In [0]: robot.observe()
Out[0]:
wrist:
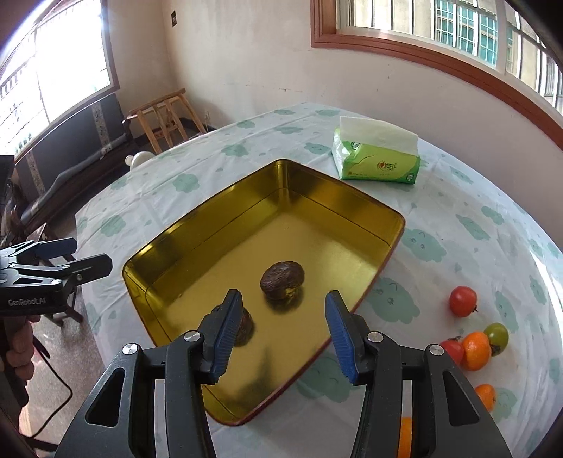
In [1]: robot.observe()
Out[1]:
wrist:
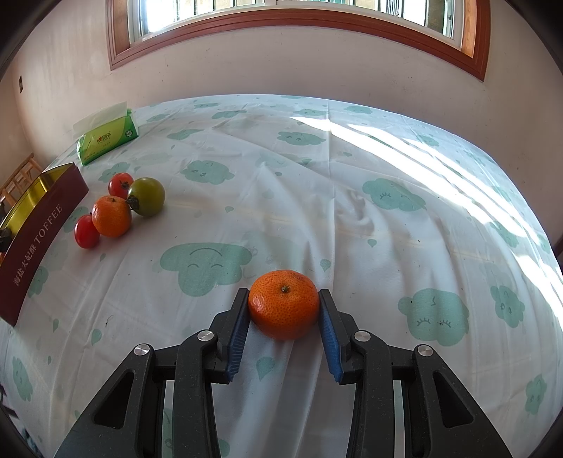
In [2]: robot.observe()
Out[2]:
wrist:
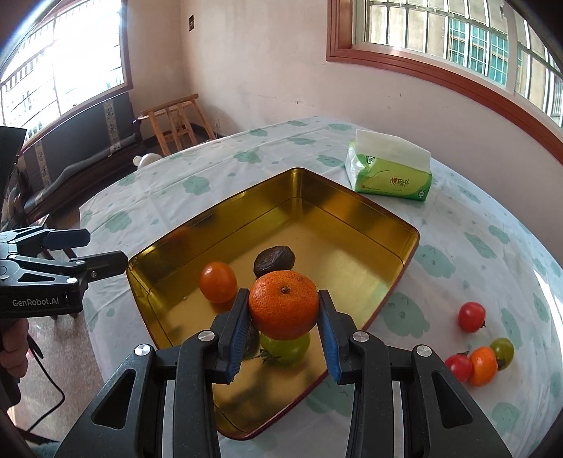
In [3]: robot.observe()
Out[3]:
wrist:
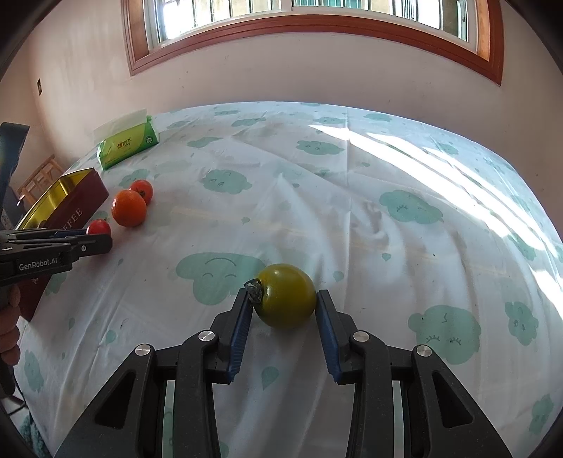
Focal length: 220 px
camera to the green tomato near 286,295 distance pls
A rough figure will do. 105 millimeters
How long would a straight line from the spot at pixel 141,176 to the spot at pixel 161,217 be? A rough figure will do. 130 millimeters
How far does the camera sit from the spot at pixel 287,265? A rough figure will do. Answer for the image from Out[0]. 189 millimeters
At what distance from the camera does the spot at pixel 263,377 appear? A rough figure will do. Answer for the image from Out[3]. 102 millimeters
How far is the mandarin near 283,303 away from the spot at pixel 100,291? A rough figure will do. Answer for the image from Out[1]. 147 millimeters
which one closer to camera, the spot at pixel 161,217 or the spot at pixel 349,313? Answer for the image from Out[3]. the spot at pixel 349,313
